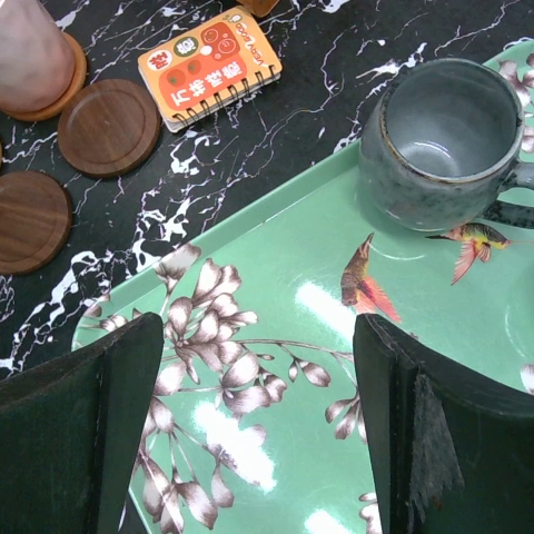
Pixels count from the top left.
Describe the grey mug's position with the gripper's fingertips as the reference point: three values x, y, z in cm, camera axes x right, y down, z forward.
[12.4, -11.4, 16.6]
